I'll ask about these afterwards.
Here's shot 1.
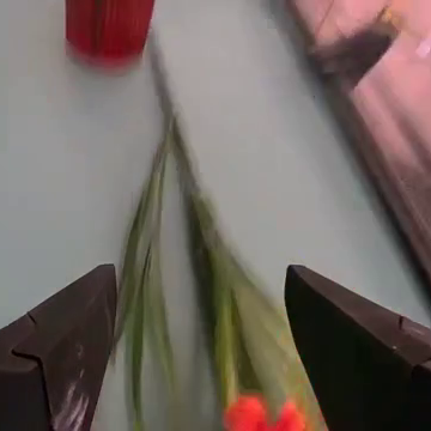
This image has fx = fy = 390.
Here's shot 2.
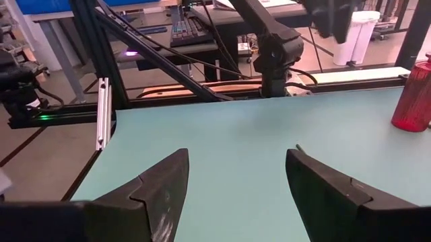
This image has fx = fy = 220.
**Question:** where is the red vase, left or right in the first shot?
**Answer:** left

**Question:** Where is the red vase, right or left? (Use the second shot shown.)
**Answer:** right

